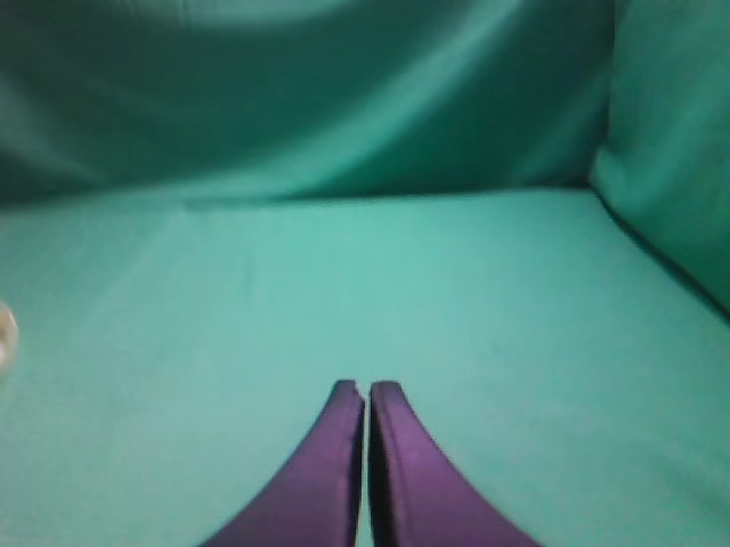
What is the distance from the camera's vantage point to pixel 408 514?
0.222ft

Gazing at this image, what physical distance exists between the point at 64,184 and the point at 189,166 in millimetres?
127

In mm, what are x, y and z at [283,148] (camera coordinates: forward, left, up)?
(571, 86, 106)

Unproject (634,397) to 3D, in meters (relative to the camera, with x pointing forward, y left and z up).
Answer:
(0.379, -0.179, -0.097)

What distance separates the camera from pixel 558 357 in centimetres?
42.8

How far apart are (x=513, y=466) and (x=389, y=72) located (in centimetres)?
36.3

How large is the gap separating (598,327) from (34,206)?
555 millimetres

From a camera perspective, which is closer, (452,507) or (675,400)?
(452,507)

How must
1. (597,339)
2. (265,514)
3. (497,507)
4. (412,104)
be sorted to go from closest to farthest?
(265,514) < (497,507) < (597,339) < (412,104)

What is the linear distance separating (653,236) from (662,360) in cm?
16.6

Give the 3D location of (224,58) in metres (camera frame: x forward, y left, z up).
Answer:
(0.503, 0.128, 0.174)

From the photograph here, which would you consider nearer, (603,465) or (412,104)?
(603,465)

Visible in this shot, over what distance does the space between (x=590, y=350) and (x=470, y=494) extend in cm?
39.6

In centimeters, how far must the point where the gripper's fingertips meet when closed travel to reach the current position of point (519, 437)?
27.5

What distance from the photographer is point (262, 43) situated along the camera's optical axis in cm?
49.6

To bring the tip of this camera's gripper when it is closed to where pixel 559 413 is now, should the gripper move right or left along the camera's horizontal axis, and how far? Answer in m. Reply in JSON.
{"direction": "right", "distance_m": 0.129}

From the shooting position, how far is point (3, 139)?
534 millimetres

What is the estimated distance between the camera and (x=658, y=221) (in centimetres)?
51.9

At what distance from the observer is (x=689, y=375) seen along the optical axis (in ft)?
1.284

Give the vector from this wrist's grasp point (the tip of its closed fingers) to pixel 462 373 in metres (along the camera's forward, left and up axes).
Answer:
(0.300, -0.072, -0.065)

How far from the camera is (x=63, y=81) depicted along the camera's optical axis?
50.4cm

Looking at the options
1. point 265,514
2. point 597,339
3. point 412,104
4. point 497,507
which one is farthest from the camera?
point 412,104

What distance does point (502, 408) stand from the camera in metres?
0.386

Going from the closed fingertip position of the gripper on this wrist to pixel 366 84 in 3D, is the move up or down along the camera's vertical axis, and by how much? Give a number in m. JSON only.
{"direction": "up", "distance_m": 0.186}

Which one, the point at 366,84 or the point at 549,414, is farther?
the point at 366,84

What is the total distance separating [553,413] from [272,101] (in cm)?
36.8

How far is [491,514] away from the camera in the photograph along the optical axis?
6.6 centimetres
